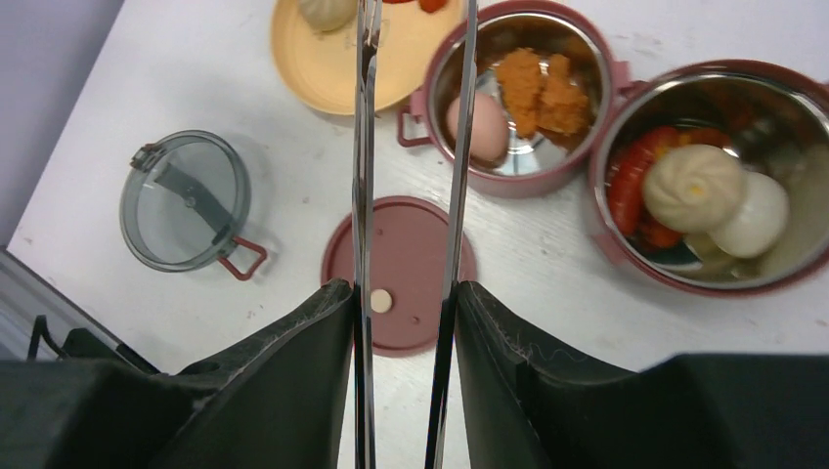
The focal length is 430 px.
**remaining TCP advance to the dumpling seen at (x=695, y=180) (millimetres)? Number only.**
117

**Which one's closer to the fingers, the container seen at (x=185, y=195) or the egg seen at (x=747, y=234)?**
egg

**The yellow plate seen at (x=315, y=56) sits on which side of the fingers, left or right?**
left

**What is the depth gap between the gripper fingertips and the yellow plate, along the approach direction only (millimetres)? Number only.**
344

